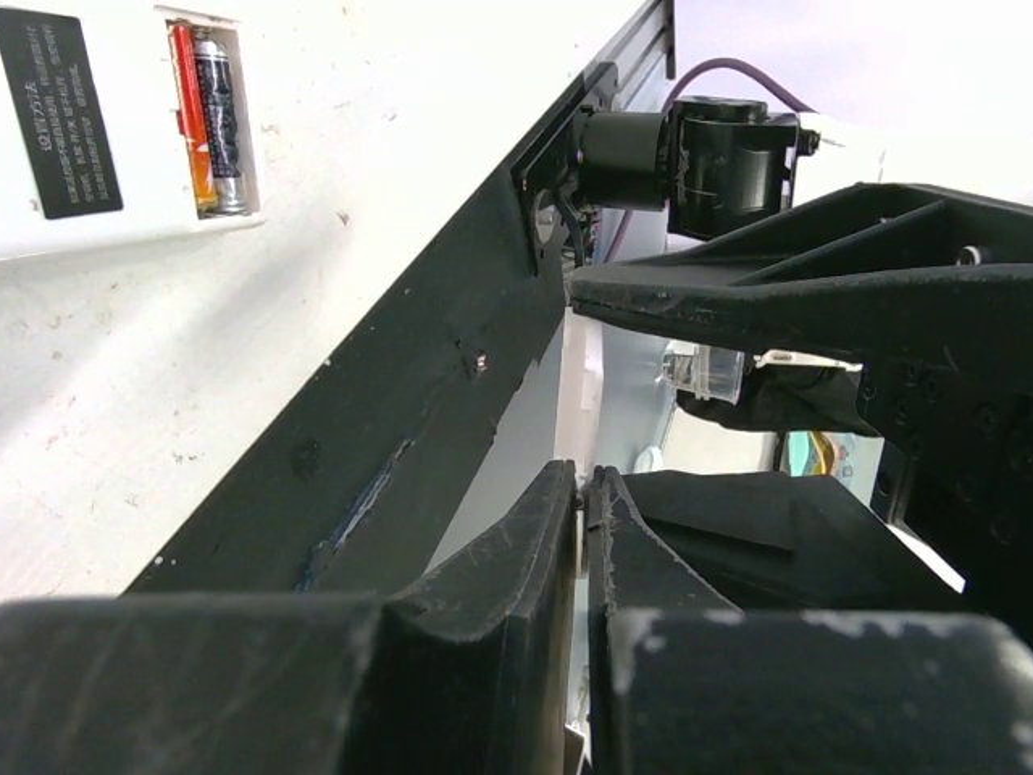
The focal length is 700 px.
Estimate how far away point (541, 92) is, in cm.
41.0
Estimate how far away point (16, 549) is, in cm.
15.5
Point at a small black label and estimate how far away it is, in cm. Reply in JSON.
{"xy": [41, 41], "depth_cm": 13.0}
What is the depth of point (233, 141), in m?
0.184
